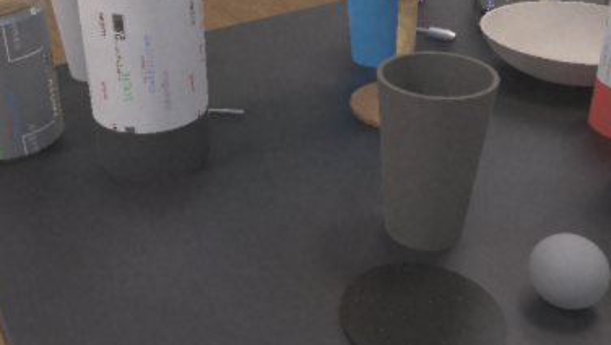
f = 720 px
(1) Depth to the ball seen at (569, 270), please. (in centimetres) Roughly is fine.
Solution: 40
(2) How far does the camera sit from the surface at (199, 155) (centimetres)? Roughly is fine.
Solution: 54
(3) Depth to the coaster seen at (423, 323), please. (in centimetres) Roughly is fine.
Solution: 40
(4) depth from camera for the surface at (517, 100)
(in centimetres) Roughly is fine.
Solution: 64
(5) How far does the surface at (134, 82) lie from the point of view of this shot (centimetres)? Roughly is fine.
Solution: 48
(6) Estimate how far the surface at (142, 54) lies from the surface at (134, 82) in the physical scene. (in centimetres) Roughly is fine.
Solution: 2
